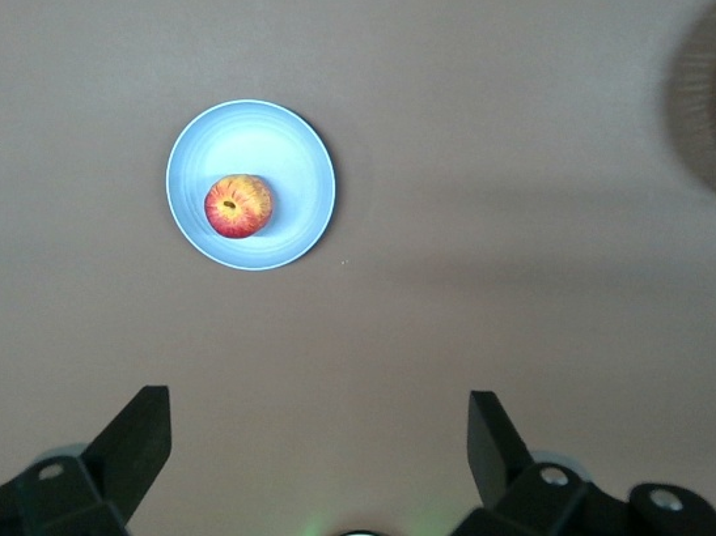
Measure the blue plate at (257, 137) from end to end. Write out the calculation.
True span ≈ 20.1 cm
Endpoints: (250, 100), (250, 269)
Span in pixels = 269 - 100 = 169 px
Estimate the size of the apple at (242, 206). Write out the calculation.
True span ≈ 7.5 cm
Endpoints: (204, 206), (272, 206)
Span in pixels = 272 - 204 = 68 px
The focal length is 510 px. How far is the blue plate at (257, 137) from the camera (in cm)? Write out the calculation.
Depth = focal length * true span / span in pixels = 510 * 20.1 / 169 = 60.7 cm
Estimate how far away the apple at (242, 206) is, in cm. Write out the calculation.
Depth = focal length * true span / span in pixels = 510 * 7.5 / 68 = 56.2 cm
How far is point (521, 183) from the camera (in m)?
0.598
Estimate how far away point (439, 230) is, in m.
0.614
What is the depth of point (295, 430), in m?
0.679
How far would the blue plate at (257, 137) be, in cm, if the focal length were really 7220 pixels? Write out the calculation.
Depth = focal length * true span / span in pixels = 7220 * 20.1 / 169 = 858.7 cm
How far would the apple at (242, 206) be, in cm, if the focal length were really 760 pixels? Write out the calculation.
Depth = focal length * true span / span in pixels = 760 * 7.5 / 68 = 83.8 cm
